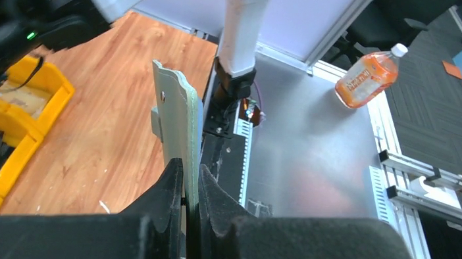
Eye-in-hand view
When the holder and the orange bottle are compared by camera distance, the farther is the orange bottle.
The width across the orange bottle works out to 10.4 centimeters.
